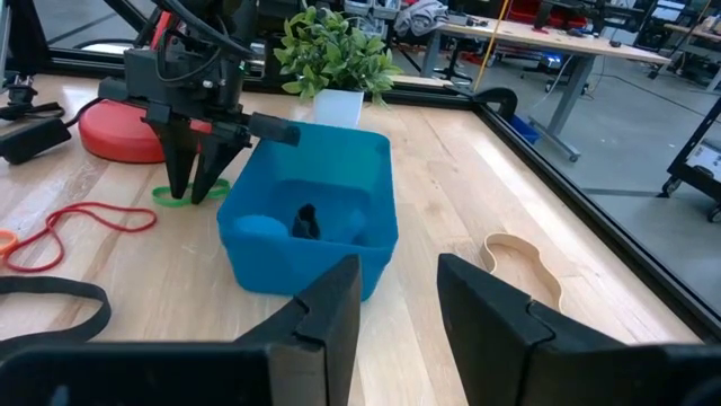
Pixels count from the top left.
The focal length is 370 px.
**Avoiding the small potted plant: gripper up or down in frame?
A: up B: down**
B

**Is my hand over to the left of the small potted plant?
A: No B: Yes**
A

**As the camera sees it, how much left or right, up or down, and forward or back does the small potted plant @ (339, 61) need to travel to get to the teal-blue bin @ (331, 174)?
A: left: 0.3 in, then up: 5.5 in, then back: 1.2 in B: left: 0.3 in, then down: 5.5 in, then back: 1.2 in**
B

